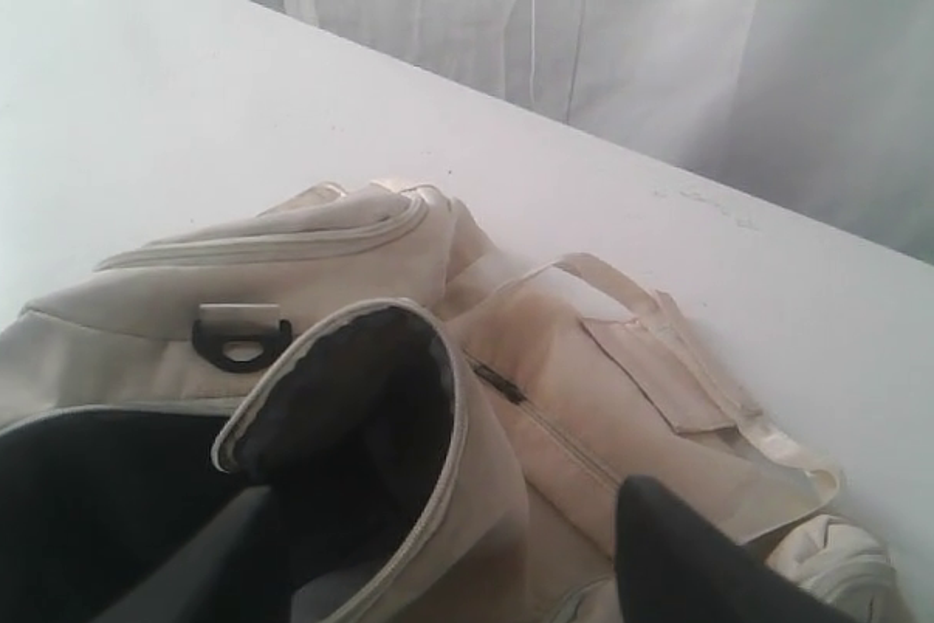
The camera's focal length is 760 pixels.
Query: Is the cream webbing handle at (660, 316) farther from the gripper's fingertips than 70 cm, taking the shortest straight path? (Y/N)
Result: N
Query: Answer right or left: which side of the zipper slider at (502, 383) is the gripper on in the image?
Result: left
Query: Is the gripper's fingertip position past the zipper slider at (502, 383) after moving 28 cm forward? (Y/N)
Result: N
